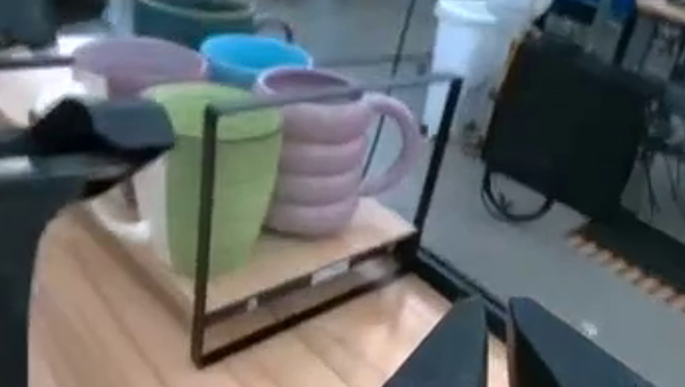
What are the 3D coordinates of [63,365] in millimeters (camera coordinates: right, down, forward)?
(-166, 105, 417)

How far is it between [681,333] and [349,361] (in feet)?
5.91

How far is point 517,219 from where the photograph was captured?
236.6 cm

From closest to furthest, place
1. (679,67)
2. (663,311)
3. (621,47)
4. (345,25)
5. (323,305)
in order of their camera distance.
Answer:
(323,305) → (663,311) → (679,67) → (621,47) → (345,25)

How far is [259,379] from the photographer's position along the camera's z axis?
16.77 inches

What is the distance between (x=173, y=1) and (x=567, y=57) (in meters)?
2.08

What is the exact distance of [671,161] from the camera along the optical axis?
268.3 centimetres

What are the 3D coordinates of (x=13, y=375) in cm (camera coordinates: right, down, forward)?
(-8.7, 4.9, 18.7)

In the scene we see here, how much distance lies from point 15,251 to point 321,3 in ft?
14.06

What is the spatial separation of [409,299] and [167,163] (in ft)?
0.75

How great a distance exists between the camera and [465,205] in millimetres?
2398

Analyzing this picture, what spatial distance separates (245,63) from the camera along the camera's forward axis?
54.5cm

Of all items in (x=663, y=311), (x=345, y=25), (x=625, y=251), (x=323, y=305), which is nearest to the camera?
(x=323, y=305)

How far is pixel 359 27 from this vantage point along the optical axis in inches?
157.26

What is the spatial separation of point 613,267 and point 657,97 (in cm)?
69.0

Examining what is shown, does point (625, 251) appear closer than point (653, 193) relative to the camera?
Yes

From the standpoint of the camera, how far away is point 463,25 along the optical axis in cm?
261.5

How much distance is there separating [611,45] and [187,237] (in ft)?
9.61

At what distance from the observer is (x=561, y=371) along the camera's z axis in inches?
2.92

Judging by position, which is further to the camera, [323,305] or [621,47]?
[621,47]

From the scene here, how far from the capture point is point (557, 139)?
2.47 metres

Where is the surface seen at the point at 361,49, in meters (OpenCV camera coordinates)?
(0.121, -0.795, 3.621)

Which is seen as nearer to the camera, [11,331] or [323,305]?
[11,331]
